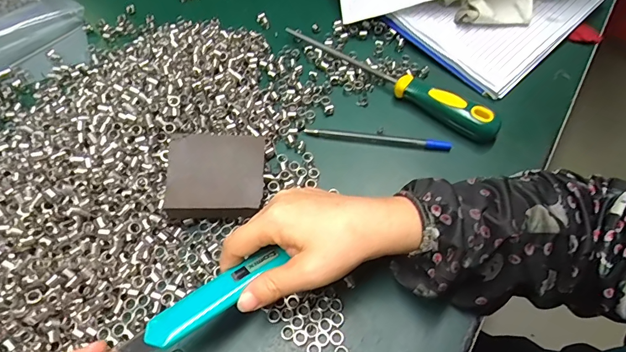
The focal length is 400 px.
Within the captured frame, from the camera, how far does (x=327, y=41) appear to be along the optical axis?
45.9 centimetres

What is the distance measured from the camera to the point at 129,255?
33.7 centimetres

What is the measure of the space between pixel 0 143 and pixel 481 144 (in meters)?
0.471

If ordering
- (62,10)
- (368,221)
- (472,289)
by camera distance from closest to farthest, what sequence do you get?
(368,221) → (472,289) → (62,10)

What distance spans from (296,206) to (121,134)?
193 mm

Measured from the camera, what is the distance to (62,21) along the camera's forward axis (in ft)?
1.587

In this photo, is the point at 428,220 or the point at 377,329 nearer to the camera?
the point at 428,220

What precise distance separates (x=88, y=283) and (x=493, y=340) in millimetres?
450

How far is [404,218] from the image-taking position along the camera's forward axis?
0.264 meters

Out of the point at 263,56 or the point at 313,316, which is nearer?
the point at 313,316

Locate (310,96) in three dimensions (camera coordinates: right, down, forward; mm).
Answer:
(-3, -84, 419)

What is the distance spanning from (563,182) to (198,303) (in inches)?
10.57

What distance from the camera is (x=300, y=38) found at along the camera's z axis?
0.466 meters

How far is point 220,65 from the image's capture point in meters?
0.423

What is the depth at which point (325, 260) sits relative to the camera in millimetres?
246

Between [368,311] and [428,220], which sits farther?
[368,311]

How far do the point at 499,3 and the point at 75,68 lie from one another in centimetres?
48.0

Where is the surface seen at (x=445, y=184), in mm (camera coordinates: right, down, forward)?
(93, 6, 280)

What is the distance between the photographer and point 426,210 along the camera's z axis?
26.6 centimetres

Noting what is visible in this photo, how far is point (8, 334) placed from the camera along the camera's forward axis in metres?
0.287

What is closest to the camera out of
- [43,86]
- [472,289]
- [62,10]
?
[472,289]

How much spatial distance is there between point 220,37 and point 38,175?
0.232 metres

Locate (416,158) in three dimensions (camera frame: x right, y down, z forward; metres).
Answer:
(0.101, -0.017, 0.388)
